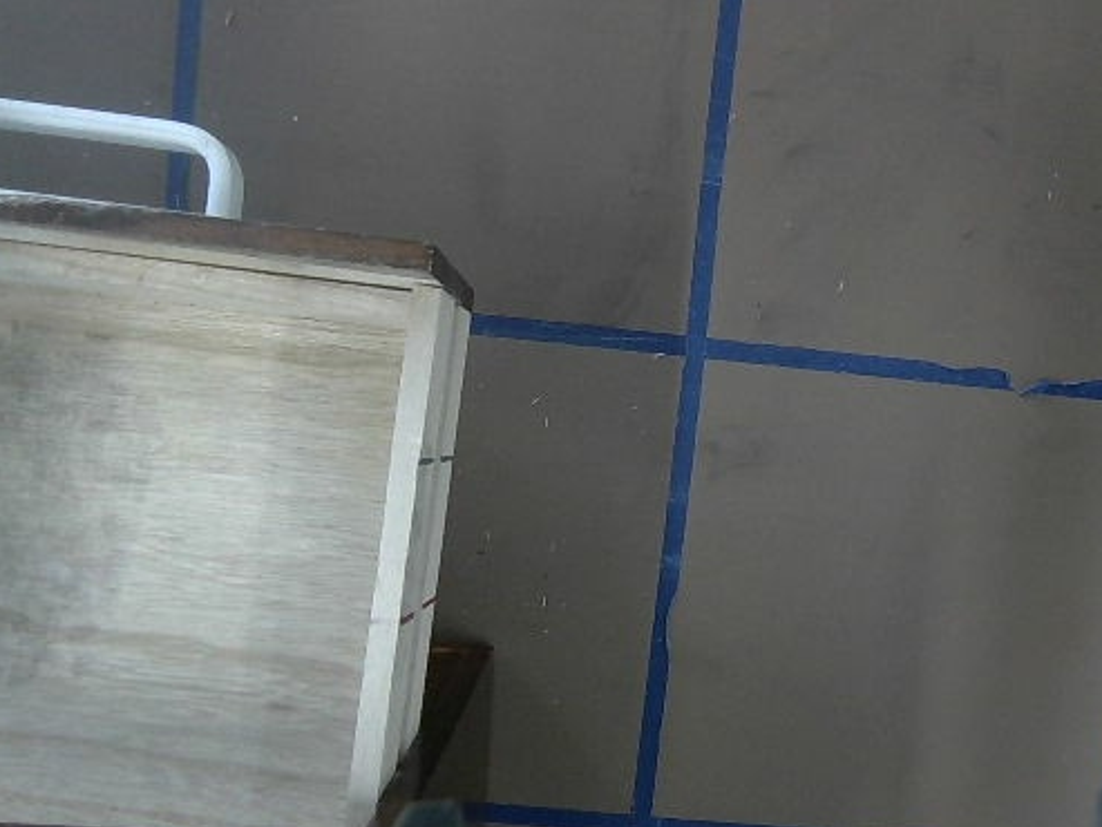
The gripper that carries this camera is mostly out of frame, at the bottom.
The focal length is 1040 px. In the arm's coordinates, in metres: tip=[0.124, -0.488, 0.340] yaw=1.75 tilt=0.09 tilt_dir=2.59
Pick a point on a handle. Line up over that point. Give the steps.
Handle: at (7, 115)
Spot straight below the gripper: (685, 540)
Gap right in the image ≈ -0.221 m
Gap up in the image ≈ 0.163 m
Image right, in the arm's axes = (cos(yaw), sin(yaw)) = (cos(1.75), sin(1.75)) = (-0.178, 0.984)
Image up, in the arm's axes = (-sin(yaw), cos(yaw)) = (-0.984, -0.178)
Move = gap right × image right + gap up × image up = -0.221 × (-0.178, 0.984) + 0.163 × (-0.984, -0.178) = (-0.121, -0.246) m
New position = tip + move = (0.124, -0.488) + (-0.121, -0.246) = (0.003, -0.734) m
Length of the move = √((-0.121)² + (-0.246)²) = 0.274 m
Lined up before moving (within 0.02 m)? 0.274 ≥ 0.02, so no
